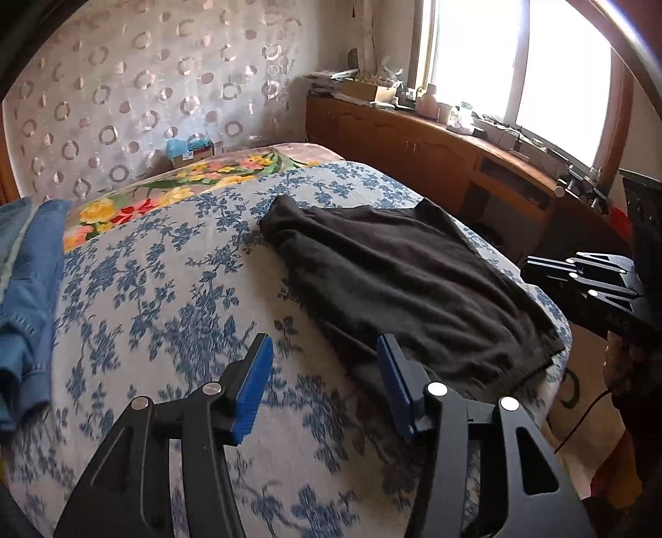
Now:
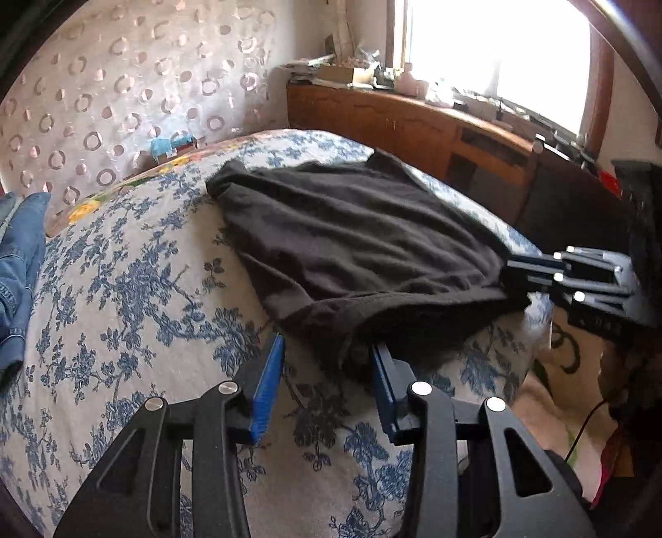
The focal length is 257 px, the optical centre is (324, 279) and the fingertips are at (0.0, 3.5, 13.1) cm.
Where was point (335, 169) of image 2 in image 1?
[391, 219]
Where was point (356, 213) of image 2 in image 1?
[423, 279]
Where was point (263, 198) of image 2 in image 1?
[334, 256]
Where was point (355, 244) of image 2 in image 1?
[424, 314]
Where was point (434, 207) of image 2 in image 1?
[481, 271]
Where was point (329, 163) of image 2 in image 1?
[380, 208]
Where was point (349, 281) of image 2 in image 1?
[423, 354]
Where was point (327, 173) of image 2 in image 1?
[384, 224]
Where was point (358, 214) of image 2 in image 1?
[424, 281]
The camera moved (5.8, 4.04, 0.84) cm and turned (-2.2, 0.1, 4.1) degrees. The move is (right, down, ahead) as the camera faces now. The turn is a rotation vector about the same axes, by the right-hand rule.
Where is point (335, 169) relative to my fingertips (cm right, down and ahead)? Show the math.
Same point in image 1: (391, 219)
Lens distortion: small
Corrected for the turn = (391, 219) rotated by (2.2, -0.1, -4.1) degrees = (386, 204)
Parallax in x = 386 − 335 = 51 px
Pixels from centre = 386 − 324 = 62 px
Depth = (focal length × move right − pixels from centre × move ahead) / parallax = (257 × 5.8 − 62 × 0.84) / 51 = (1490.6 − 52.08) / 51 = 1438.52 / 51 = 28.2 cm
Right of the camera ≈ 1.3 cm
Down from the camera ≈ -12.8 cm
From the fingertips = (right, down, depth) − fingertips = (1.3, -12.8, 28.2) − (0.0, 3.5, 13.1) = (1.3, -16.3, 15.1) cm
If I closed now, would that point be between the fingertips? no
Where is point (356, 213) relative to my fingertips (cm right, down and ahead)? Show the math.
Same point in image 1: (423, 279)
Lens distortion: small
Corrected for the turn = (423, 279) rotated by (2.2, -0.1, -4.1) degrees = (422, 262)
Parallax in x = 422 − 356 = 66 px
Pixels from centre = 422 − 324 = 98 px
Depth = (focal length × move right − pixels from centre × move ahead) / parallax = (257 × 5.8 − 98 × 0.84) / 66 = (1490.6 − 82.32) / 66 = 1408.28 / 66 = 21.3 cm
Right of the camera ≈ 2.7 cm
Down from the camera ≈ -5.7 cm
From the fingertips = (right, down, depth) − fingertips = (2.7, -5.7, 21.3) − (0.0, 3.5, 13.1) = (2.7, -9.2, 8.2) cm
If I closed now, would that point be between the fingertips? no
